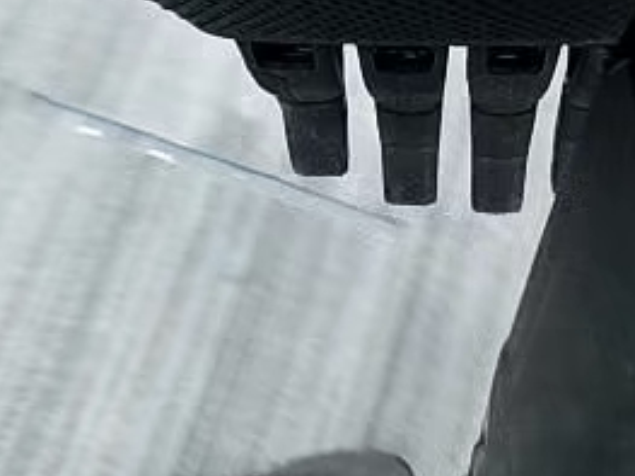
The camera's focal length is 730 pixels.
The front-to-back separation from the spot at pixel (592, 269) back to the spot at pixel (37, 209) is 54.0 cm.
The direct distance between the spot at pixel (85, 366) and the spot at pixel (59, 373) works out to 1.8 cm.
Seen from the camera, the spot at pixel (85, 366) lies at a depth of 59.7 cm.
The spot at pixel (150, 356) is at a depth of 60.1 cm.
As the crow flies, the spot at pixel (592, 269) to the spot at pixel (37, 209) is 58.8 cm.
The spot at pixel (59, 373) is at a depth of 59.6 cm.
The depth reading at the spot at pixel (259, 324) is 60.6 cm.
